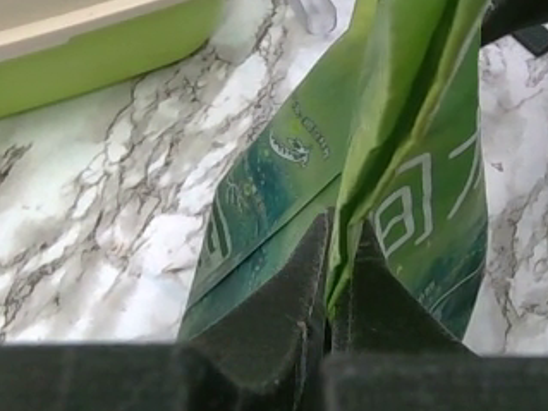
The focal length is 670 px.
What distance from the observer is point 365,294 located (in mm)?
100

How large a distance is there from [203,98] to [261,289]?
0.377 metres

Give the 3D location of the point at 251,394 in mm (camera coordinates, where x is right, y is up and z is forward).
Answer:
(-1, -12, 45)

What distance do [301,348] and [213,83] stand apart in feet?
1.339

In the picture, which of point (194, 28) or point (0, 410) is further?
point (194, 28)

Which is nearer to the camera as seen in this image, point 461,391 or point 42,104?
point 461,391

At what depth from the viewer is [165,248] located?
406 mm

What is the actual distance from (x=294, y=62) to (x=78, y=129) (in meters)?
0.153

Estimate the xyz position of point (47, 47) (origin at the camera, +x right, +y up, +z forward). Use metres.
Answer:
(-0.127, 0.090, 0.394)

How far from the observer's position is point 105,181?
0.433 meters

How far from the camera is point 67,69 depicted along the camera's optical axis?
43.3 cm

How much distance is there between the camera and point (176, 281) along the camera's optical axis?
395 millimetres

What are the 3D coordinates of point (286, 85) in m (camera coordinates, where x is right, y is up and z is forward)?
(0.009, 0.085, 0.472)

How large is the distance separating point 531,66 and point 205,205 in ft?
0.851

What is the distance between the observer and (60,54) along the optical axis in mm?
414

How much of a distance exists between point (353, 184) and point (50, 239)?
32.2 centimetres

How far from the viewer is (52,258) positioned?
406mm

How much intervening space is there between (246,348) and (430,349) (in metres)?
0.022

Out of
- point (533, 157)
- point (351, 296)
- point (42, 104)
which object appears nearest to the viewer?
point (351, 296)

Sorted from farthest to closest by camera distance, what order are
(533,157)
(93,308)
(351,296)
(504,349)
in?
(533,157) > (93,308) > (504,349) > (351,296)

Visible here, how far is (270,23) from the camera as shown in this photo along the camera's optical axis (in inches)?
19.95

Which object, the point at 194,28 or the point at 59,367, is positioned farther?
the point at 194,28

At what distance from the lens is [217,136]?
1.475 feet
